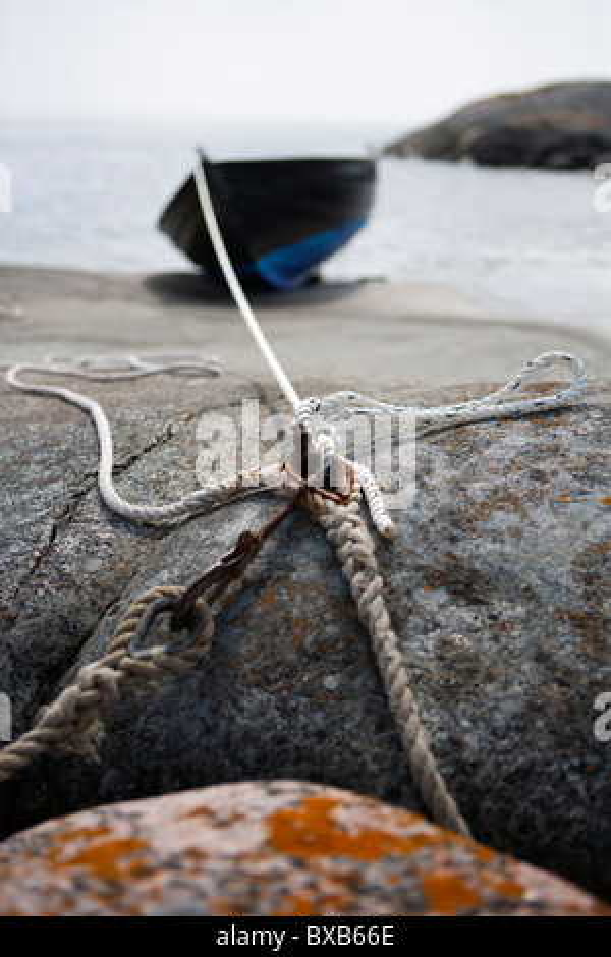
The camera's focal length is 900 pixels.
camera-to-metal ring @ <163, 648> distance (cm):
63.4
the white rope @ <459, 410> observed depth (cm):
82.6
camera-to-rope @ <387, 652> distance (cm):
61.3
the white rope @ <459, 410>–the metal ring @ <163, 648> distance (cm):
35.9
